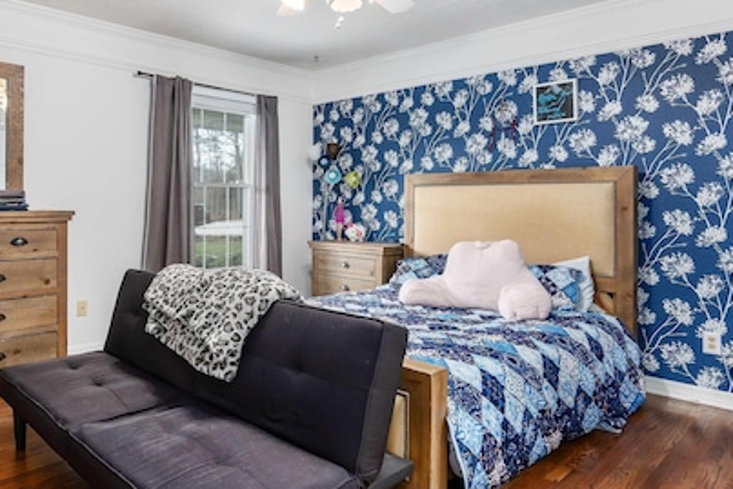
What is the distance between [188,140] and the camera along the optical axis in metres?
4.18

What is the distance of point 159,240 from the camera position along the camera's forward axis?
13.1ft

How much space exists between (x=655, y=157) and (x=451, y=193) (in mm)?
1297

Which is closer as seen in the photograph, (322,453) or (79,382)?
(322,453)

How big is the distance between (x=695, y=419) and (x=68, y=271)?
3.79 metres

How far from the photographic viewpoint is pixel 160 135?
401 cm

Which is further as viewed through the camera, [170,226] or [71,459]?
[170,226]

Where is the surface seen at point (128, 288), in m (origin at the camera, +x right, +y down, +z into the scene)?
(-1.23, 0.22, 2.73)

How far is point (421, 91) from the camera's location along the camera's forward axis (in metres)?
4.62

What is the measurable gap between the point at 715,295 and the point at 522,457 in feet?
5.98

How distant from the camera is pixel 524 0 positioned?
11.8ft

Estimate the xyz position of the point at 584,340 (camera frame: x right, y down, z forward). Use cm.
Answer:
(106, 47, 299)

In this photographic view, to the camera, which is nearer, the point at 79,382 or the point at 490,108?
the point at 79,382

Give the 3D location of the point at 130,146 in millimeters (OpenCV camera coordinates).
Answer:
(-1755, -728, 3918)

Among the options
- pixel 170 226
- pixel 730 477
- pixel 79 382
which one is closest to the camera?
pixel 79 382

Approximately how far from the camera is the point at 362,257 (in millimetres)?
4533

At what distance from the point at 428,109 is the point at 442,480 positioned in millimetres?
3178

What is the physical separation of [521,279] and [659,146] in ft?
3.86

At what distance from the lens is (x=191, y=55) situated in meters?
4.25

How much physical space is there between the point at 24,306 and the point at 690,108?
4024 millimetres

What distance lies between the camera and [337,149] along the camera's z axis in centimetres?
516

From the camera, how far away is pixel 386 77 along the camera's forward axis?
4791 mm

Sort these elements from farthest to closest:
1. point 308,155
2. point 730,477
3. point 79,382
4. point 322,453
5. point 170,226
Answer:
point 308,155, point 170,226, point 730,477, point 79,382, point 322,453
